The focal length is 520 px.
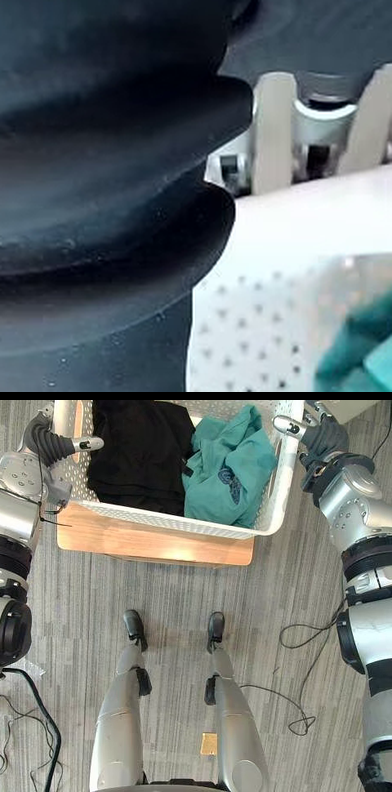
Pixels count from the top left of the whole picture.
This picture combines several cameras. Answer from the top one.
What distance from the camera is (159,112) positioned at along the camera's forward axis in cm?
5.3

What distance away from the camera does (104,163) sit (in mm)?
49

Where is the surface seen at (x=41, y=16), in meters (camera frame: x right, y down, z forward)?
(-0.012, -0.013, 0.045)

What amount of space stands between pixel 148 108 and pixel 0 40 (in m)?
0.01

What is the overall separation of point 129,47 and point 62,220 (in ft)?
0.06

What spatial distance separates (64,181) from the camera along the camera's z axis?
0.05 metres

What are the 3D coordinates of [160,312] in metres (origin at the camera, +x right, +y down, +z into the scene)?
(-0.004, 0.013, 0.059)

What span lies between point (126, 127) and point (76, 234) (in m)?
0.01

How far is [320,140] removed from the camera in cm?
14.9

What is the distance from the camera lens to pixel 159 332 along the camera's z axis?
60mm

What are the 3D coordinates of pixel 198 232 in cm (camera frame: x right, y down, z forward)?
(0.0, 0.4, 6.1)

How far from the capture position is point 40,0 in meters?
0.04

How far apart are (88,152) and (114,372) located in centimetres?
2.6

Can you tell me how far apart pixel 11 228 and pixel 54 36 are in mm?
17

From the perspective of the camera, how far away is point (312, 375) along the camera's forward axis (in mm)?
234

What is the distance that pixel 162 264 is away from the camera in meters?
0.06

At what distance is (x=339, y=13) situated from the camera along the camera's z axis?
8.0 centimetres
